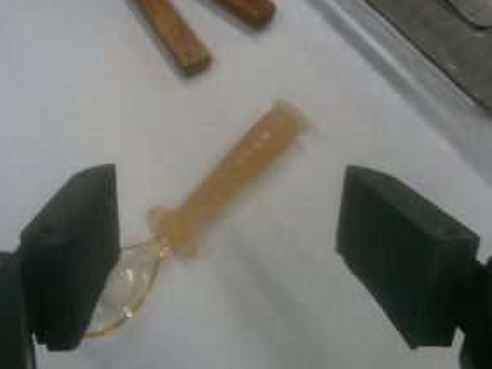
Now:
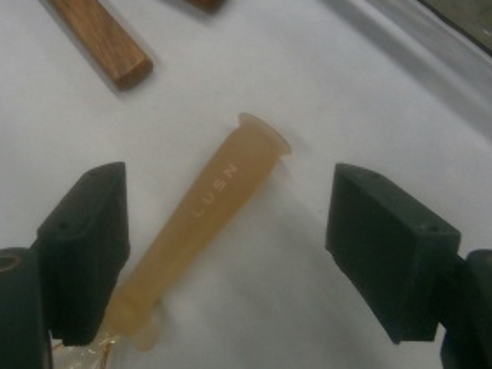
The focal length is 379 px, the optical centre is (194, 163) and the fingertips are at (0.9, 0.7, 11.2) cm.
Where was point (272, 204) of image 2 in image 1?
[288, 170]
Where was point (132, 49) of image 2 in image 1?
[199, 48]
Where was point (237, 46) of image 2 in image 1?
[274, 56]
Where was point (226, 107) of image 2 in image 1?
[262, 97]
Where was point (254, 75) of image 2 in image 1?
[285, 78]
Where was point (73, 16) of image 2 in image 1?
[157, 19]
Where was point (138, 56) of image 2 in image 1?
[202, 53]
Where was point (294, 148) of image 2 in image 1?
[310, 130]
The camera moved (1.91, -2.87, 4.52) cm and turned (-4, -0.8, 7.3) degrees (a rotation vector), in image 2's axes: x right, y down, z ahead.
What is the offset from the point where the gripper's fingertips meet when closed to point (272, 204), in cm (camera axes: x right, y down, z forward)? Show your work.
Same point in image 1: (288, 170)
Lens distortion: small
Corrected for the turn = (288, 170) rotated by (4, 0.8, -7.3) degrees = (292, 131)
Disparity in y = 131 - 204 = -73 px
Pixels from centre = 131 - 163 = -32 px
Depth = (focal length * move down - pixels from centre * move ahead) / disparity = (379 * (-2.87) - (-32) * 4.52) / (-73) = (-1087.73 - (-144.64)) / (-73) = -943.09 / (-73) = 12.9 cm
Right of the camera = (x - centre x) * depth / focal length = (272 - 194) * 12.9 / 379 = 2.7 cm
Down from the camera = (y - centre y) * depth / focal length = (204 - 163) * 12.9 / 379 = 1.4 cm
Offset = (right, down, depth) - fingertips = (2.7, 1.4, 12.9) - (0.9, 0.7, 11.2) = (1.8, 0.7, 1.7) cm
Between the fingers? maybe
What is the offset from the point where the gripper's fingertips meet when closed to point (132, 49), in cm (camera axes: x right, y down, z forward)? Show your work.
Same point in image 1: (199, 48)
Lens distortion: small
Corrected for the turn = (199, 48) rotated by (4, 0.8, -7.3) degrees = (188, 18)
Disparity in x = 188 - 132 = 56 px
Pixels from centre = 188 - 194 = -6 px
Depth = (focal length * move right - pixels from centre * move ahead) / disparity = (379 * 1.91 - (-6) * 4.52) / 56 = (723.89 - (-27.12)) / 56 = 751.01 / 56 = 13.4 cm
Right of the camera = (x - centre x) * depth / focal length = (132 - 194) * 13.4 / 379 = -2.2 cm
Down from the camera = (y - centre y) * depth / focal length = (49 - 163) * 13.4 / 379 = -4.0 cm
Offset = (right, down, depth) - fingertips = (-2.2, -4.0, 13.4) - (0.9, 0.7, 11.2) = (-3.1, -4.7, 2.2) cm
Between the fingers? no
